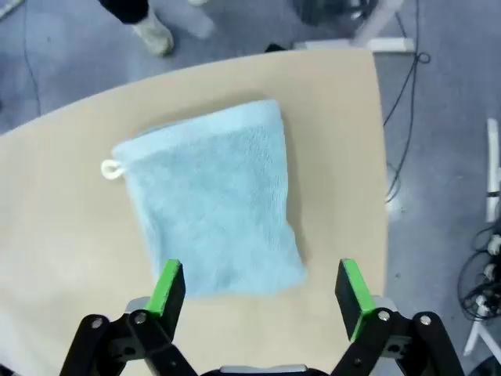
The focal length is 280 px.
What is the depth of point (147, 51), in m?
1.12
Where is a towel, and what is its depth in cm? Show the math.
Location: (212, 207)
Endpoints: (187, 119), (236, 292)
Size in pixels = √((236 - 187)² + (292 - 119)²) = 180 px
Real size ≈ 17.8 cm
Depth = focal length · real size / size in pixels = 280 · 17.8 / 180 = 27.7 cm
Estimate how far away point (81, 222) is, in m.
0.32
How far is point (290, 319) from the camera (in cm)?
31.3
